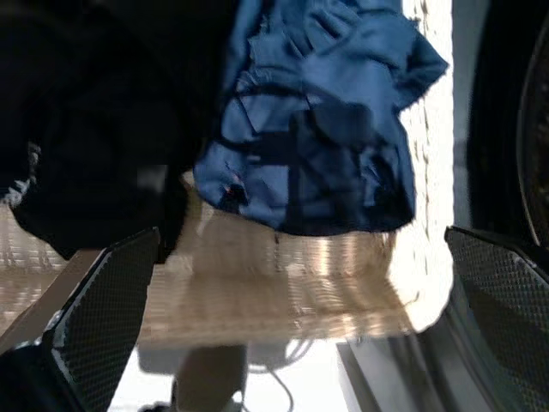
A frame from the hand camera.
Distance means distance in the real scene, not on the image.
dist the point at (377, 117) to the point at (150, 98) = 6 in
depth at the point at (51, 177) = 9 in
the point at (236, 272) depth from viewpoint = 11 in
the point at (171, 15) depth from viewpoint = 8 in
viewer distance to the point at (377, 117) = 8 in
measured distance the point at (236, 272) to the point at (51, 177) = 6 in
